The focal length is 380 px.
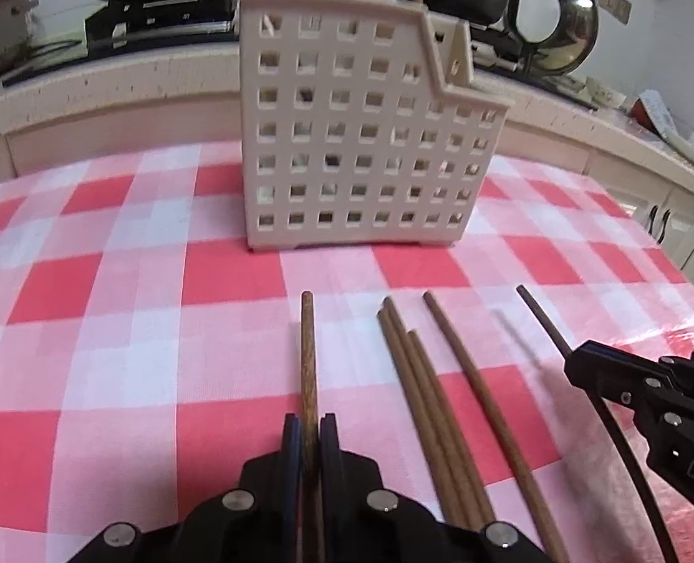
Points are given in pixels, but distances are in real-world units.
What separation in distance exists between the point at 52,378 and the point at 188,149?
261 millimetres

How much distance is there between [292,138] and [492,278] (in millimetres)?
151

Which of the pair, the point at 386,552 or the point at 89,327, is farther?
the point at 89,327

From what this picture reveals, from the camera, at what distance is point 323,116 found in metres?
0.175

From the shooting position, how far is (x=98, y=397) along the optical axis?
0.452 ft

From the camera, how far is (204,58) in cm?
27.5

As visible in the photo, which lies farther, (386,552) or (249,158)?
(249,158)

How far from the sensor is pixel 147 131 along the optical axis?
1.037ft

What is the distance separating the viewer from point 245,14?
0.430ft

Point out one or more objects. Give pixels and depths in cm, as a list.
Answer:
- basket [350,135]: 18.6 cm
- brown chopstick [308,347]: 16.5 cm

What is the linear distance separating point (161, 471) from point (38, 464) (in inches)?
2.31

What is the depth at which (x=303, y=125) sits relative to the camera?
0.586 ft

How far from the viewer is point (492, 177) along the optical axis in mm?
376

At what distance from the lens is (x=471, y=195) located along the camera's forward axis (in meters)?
0.230

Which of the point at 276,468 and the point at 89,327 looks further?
the point at 89,327

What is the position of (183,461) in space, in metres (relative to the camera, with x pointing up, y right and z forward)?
(-0.068, -0.062, 0.125)

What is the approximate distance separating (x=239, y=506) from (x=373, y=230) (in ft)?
0.612

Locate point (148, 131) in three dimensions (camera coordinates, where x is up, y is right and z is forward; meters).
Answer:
(0.151, -0.185, 0.316)
